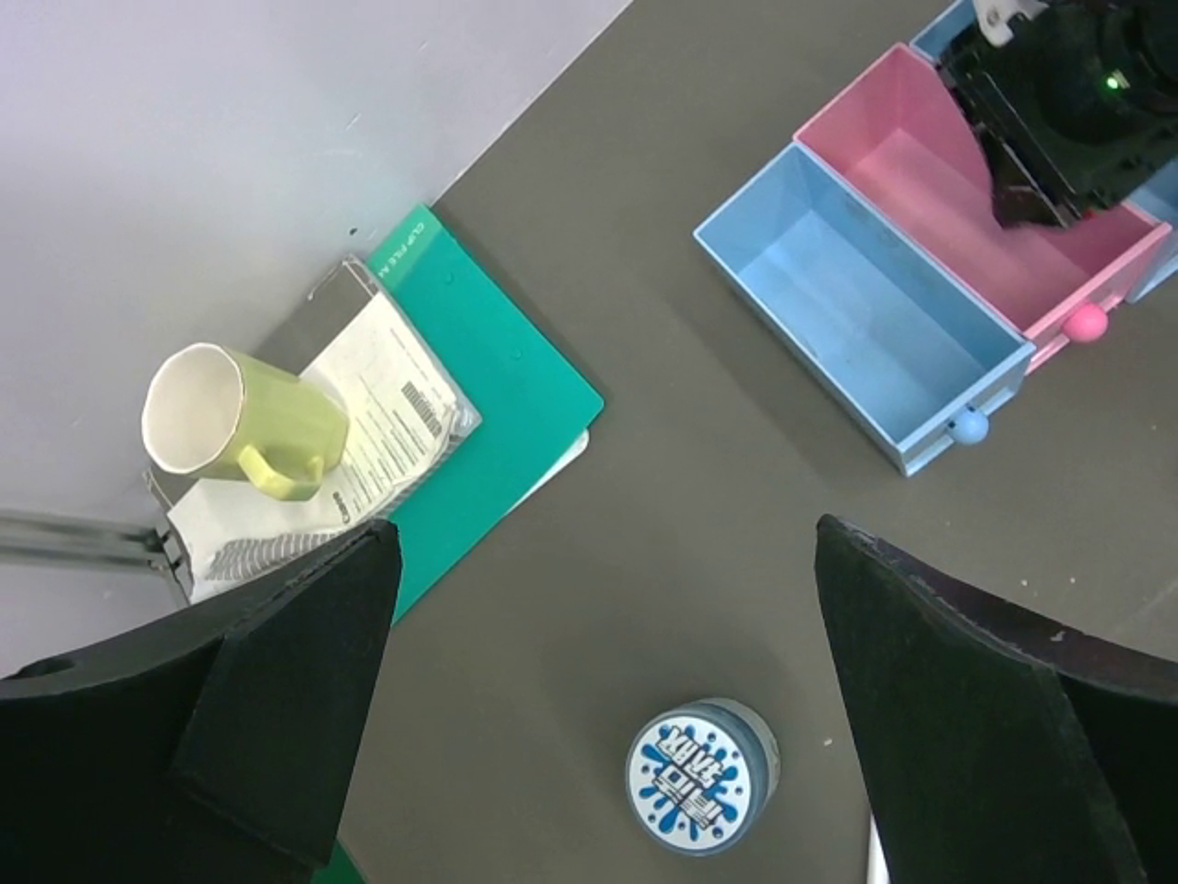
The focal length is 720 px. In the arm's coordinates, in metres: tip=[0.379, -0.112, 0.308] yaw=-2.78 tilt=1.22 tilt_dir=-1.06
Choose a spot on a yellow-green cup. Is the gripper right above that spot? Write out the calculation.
Yellow-green cup: at (251, 431)
Where the gripper would land: (806, 624)
Error right in the image ≈ -0.299 m
Error up in the image ≈ 0.113 m
Image right, in the arm's axes = (cos(yaw), sin(yaw)) = (cos(-2.78), sin(-2.78)) = (-0.935, -0.354)
Image up, in the arm's axes = (-sin(yaw), cos(yaw)) = (0.354, -0.935)
Move = error right · image right + error up · image up = -0.299 · (-0.935, -0.354) + 0.113 · (0.354, -0.935) = (0.320, 0.000) m
Goal = tip + move = (0.379, -0.112) + (0.320, 0.000) = (0.699, -0.112) m
Distance to move = √(0.320² + 0.000²) = 0.320 m
Lined up (within 0.02 m)? 0.320 ≥ 0.02, so no
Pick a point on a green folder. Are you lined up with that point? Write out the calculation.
Green folder: at (534, 400)
Where the gripper would land: (806, 624)
Error right in the image ≈ -0.163 m
Error up in the image ≈ 0.151 m
Image right, in the arm's axes = (cos(yaw), sin(yaw)) = (cos(-2.78), sin(-2.78)) = (-0.935, -0.354)
Image up, in the arm's axes = (-sin(yaw), cos(yaw)) = (0.354, -0.935)
Move = error right · image right + error up · image up = -0.163 · (-0.935, -0.354) + 0.151 · (0.354, -0.935) = (0.206, -0.083) m
Goal = tip + move = (0.379, -0.112) + (0.206, -0.083) = (0.585, -0.195) m
Distance to move = √(0.206² + (-0.083)²) = 0.222 m
Lined up (within 0.02 m)? 0.222 ≥ 0.02, so no
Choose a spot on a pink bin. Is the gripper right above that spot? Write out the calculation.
Pink bin: at (897, 137)
Where the gripper would land: (806, 624)
Error right in the image ≈ 0.082 m
Error up in the image ≈ 0.289 m
Image right, in the arm's axes = (cos(yaw), sin(yaw)) = (cos(-2.78), sin(-2.78)) = (-0.935, -0.354)
Image up, in the arm's axes = (-sin(yaw), cos(yaw)) = (0.354, -0.935)
Move = error right · image right + error up · image up = 0.082 · (-0.935, -0.354) + 0.289 · (0.354, -0.935) = (0.026, -0.299) m
Goal = tip + move = (0.379, -0.112) + (0.026, -0.299) = (0.405, -0.411) m
Distance to move = √(0.026² + (-0.299)²) = 0.300 m
Lined up (within 0.02 m)? 0.300 ≥ 0.02, so no
